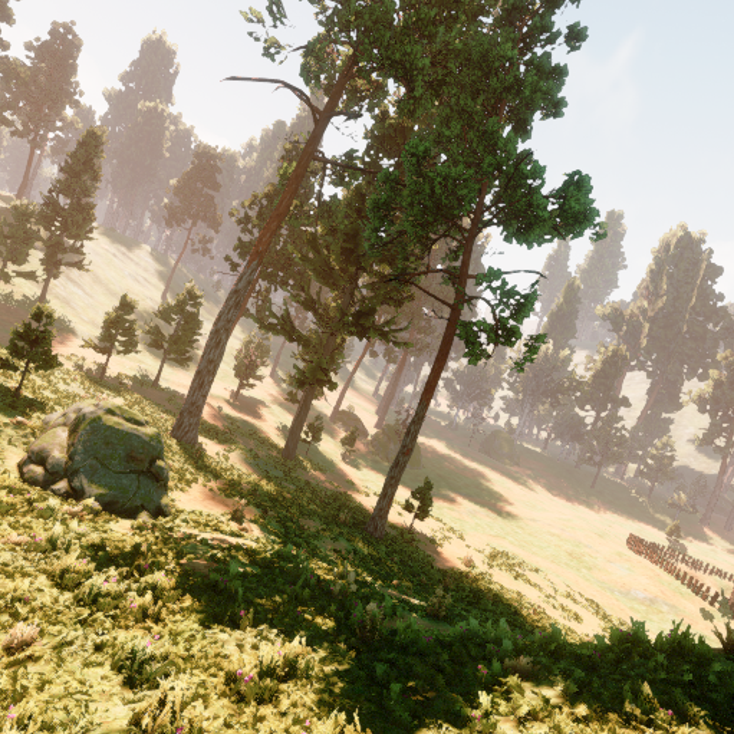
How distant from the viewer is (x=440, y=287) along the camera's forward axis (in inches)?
2508

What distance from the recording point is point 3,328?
32094 mm

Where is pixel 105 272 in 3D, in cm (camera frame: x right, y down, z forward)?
(-3637, -1320, 6164)

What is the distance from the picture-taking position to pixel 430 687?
6.07 meters

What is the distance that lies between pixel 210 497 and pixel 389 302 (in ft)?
71.7

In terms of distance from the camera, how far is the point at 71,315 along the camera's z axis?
142ft

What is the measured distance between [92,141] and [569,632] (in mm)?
48617

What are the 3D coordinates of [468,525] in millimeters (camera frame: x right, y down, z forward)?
(8540, 13344, 39916)

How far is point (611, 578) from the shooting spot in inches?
1547

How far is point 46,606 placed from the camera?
20.3 ft

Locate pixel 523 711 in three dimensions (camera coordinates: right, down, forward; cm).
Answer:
(168, 373, 519)

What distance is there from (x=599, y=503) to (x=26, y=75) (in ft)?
318

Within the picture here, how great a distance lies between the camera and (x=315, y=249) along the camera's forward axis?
109 ft

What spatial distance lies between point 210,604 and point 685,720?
6.69 m

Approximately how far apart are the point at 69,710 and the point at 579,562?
44573mm

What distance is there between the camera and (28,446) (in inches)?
537

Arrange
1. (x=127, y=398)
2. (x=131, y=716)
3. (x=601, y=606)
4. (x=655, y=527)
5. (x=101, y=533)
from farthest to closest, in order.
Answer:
(x=655, y=527)
(x=601, y=606)
(x=127, y=398)
(x=101, y=533)
(x=131, y=716)

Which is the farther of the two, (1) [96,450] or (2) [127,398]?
(2) [127,398]

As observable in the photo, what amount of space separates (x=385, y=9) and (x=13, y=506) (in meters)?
24.2

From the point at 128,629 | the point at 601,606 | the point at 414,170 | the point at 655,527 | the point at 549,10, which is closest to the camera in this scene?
the point at 128,629

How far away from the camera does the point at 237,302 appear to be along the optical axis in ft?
83.7

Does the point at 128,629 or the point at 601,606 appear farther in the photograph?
the point at 601,606
